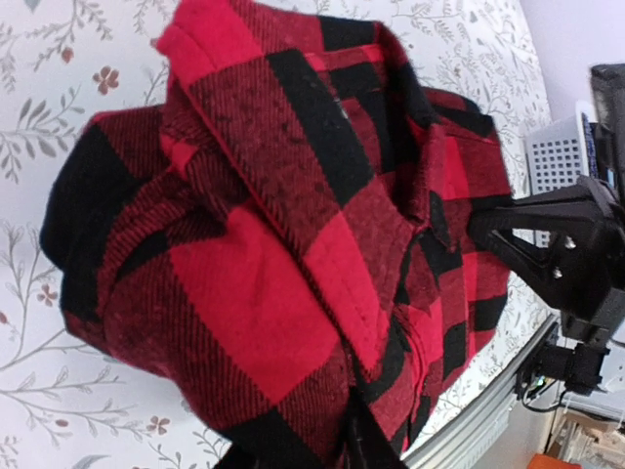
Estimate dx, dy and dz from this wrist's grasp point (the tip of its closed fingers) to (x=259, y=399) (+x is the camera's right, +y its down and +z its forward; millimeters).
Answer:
(-11, -16, -30)

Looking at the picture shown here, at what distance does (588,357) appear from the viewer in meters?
0.388

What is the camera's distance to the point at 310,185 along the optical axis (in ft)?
0.266

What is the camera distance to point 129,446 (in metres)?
0.158

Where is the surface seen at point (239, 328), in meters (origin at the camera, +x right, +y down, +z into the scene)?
(-0.014, 0.020, 0.065)

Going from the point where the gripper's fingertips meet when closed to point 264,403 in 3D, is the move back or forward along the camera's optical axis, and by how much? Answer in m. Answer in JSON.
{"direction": "back", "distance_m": 0.030}

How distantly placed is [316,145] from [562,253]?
6.53 inches

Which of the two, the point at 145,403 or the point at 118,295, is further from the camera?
the point at 145,403

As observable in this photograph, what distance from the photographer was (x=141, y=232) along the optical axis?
69 millimetres

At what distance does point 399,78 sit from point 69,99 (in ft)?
0.590

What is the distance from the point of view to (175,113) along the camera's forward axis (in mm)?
73

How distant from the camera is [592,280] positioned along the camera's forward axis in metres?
0.140

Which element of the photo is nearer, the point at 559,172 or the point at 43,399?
the point at 43,399

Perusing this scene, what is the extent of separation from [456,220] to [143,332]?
6.66 inches

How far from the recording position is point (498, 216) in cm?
17.2

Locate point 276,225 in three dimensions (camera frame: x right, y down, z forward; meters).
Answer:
(-0.007, -0.001, 0.076)

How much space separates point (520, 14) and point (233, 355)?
75.4cm

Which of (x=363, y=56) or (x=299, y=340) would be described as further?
(x=363, y=56)

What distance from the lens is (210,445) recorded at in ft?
0.614

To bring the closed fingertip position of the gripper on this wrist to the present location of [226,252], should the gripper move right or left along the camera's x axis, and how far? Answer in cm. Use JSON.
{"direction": "left", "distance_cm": 1.8}

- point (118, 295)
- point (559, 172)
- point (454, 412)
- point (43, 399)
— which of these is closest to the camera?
point (118, 295)

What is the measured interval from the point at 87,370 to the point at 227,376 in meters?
0.148

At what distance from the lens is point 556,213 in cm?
14.7

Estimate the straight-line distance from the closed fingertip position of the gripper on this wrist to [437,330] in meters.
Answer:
0.089

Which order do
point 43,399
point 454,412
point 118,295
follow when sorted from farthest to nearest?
point 454,412
point 43,399
point 118,295

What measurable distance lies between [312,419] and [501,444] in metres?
0.609

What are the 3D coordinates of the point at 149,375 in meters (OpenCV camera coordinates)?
(-0.094, 0.086, 0.169)
